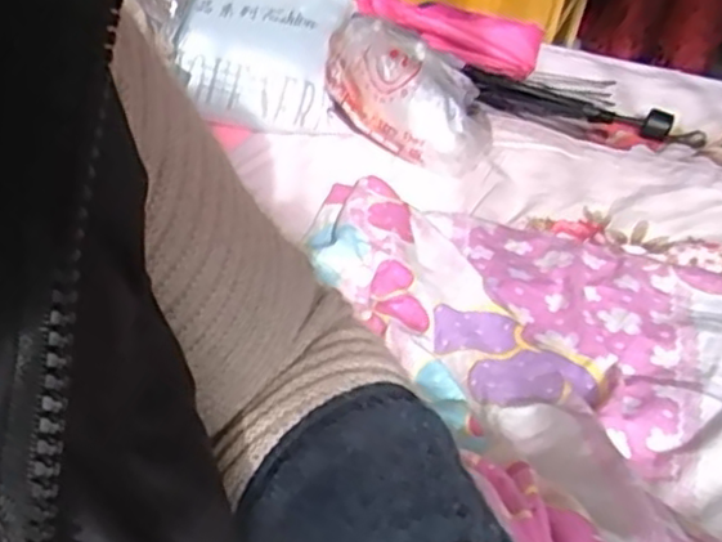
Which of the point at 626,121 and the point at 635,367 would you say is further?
the point at 626,121

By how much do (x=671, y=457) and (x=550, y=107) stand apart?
582 mm

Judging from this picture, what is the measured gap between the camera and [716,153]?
1.113 metres

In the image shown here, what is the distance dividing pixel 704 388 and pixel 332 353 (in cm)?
55.6

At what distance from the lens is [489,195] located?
1022mm

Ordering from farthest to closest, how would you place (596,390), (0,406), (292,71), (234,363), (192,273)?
(292,71) → (596,390) → (234,363) → (192,273) → (0,406)

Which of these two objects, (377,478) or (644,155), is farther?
(644,155)

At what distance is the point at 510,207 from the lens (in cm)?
102.0

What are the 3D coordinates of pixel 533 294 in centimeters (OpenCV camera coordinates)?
(16.1, 2.3, 84.5)

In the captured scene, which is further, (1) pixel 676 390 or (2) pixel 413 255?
(2) pixel 413 255

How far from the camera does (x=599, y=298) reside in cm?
84.7

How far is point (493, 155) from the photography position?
107.3 centimetres

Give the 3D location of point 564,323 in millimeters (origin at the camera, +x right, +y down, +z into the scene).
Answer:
(181, 50, 810)

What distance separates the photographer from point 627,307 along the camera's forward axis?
0.843 m

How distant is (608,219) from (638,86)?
31.2 cm

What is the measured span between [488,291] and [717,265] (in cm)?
27.9

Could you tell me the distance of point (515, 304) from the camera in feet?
2.744

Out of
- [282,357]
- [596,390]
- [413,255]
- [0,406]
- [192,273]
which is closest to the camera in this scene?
[0,406]

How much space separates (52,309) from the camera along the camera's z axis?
0.399 feet

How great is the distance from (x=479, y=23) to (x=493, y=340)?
2.045 feet

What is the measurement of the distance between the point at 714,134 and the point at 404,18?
0.423 m

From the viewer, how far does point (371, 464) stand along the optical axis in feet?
0.860

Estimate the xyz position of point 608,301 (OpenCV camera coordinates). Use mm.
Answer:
(228, 30, 845)
